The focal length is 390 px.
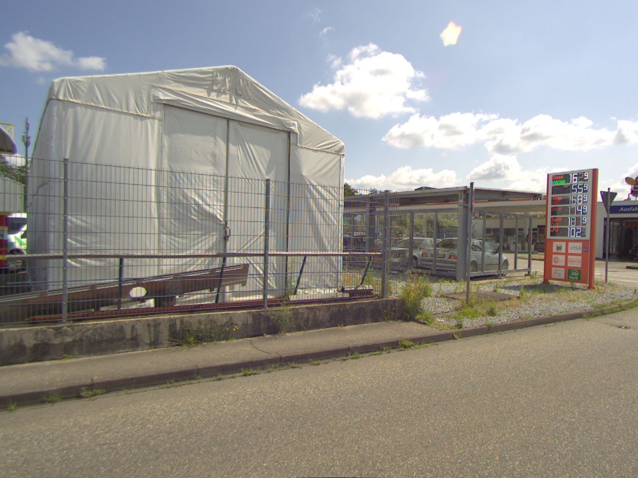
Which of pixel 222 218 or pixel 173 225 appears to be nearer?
pixel 173 225

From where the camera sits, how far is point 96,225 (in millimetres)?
5462

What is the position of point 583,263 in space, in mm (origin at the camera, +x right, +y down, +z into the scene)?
(8167, 739, 11715)

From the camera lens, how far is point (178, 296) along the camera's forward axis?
6.25 m

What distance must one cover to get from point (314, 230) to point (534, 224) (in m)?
53.3

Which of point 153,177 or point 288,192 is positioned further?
point 288,192

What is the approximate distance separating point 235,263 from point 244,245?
76cm

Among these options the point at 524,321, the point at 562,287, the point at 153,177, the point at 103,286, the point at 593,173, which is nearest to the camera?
the point at 103,286

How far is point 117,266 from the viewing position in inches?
223

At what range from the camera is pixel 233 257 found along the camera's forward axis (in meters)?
6.76

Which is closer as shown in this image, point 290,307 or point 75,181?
point 75,181

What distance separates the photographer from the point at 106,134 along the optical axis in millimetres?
5501

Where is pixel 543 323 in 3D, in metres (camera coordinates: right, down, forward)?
(4.24, 1.53, 7.21)

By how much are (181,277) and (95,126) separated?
2264 millimetres

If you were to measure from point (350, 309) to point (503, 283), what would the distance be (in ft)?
24.7

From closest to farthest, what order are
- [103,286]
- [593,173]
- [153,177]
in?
[103,286]
[153,177]
[593,173]

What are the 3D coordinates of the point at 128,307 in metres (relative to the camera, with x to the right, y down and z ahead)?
(-2.50, 0.87, 5.31)

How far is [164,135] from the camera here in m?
6.06

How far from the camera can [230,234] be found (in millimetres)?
6731

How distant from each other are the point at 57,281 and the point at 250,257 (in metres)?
2.78

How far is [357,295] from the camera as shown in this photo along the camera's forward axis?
6961mm

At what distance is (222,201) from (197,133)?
3.60 ft

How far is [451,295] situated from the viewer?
8615mm
